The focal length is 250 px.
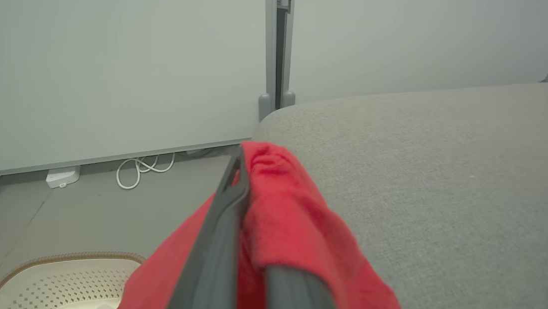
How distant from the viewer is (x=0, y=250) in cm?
57.4

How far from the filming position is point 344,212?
0.274 metres

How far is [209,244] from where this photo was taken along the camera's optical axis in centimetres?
6.5

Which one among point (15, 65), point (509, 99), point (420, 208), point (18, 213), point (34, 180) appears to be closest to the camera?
point (420, 208)

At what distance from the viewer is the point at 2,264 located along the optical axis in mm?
545

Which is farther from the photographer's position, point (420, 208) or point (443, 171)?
point (443, 171)

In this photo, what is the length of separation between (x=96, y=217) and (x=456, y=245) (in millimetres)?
820

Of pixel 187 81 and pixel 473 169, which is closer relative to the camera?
pixel 473 169

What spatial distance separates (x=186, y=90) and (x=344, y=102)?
1.504 feet

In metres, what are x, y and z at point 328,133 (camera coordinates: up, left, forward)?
(0.033, -0.084, 0.385)

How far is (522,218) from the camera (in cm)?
25.3

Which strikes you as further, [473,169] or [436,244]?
[473,169]

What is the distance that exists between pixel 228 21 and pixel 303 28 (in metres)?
0.209

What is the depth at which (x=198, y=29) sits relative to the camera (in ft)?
1.975

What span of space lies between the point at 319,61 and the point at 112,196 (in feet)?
2.531

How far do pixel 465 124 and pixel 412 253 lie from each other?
0.874 feet

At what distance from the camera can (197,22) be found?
1.939 feet

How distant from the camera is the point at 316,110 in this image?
45.5 centimetres

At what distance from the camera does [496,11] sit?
754 millimetres

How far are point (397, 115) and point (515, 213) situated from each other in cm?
20.6

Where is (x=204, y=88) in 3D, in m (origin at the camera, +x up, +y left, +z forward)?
(0.196, 0.209, 0.705)

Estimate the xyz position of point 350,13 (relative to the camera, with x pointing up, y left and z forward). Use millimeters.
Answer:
(388, -210, 667)

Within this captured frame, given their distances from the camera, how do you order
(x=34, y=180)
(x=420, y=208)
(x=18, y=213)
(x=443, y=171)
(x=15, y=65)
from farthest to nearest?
(x=34, y=180), (x=18, y=213), (x=15, y=65), (x=443, y=171), (x=420, y=208)
